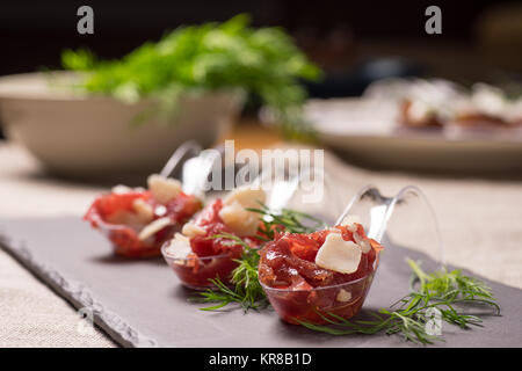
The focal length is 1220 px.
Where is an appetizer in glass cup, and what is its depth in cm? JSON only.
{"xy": [319, 273], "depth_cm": 42.0}
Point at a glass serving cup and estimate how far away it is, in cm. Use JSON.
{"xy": [376, 230], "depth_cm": 46.4}
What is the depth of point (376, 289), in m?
0.460
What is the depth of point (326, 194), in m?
0.539
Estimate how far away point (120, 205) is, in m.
0.532
